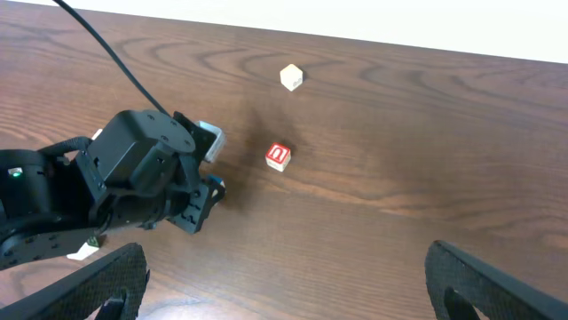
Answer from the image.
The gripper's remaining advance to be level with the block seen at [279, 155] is 35 centimeters.
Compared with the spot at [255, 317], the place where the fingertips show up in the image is higher.
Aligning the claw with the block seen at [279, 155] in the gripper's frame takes 1 centimeter left and 11 centimeters down.
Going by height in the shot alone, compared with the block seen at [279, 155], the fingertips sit lower.
